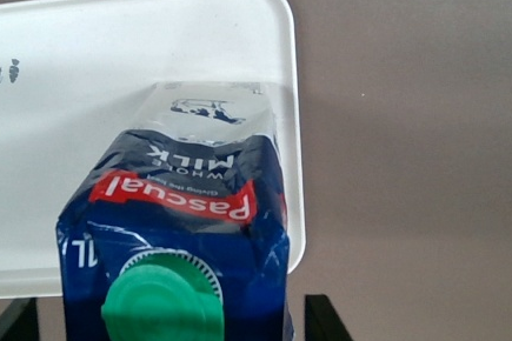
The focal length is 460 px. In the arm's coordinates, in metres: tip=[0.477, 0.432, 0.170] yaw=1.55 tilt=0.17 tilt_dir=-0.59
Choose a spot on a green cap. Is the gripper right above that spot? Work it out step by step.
Green cap: pixel (164, 318)
Going straight down, the gripper lands at: (171, 303)
Gap right in the image ~ 0.004 m
Gap up in the image ~ 0.022 m, ignoring height (the point only appears below the landing spot because of the viewpoint)
Image right, in the arm's axes = (cos(yaw), sin(yaw)) = (cos(1.55), sin(1.55)) = (0.021, 1.000)
Image up, in the arm's axes = (-sin(yaw), cos(yaw)) = (-1.000, 0.021)
Move = gap right * image right + gap up * image up = 0.004 * (0.021, 1.000) + 0.022 * (-1.000, 0.021) = (-0.022, 0.004) m
Goal = tip + move = (0.477, 0.432) + (-0.022, 0.004) = (0.455, 0.436) m
Length of the move = sqrt((-0.022)**2 + 0.004**2) = 0.022 m
Lined up (within 0.02 m)? 0.022 >= 0.02, so no
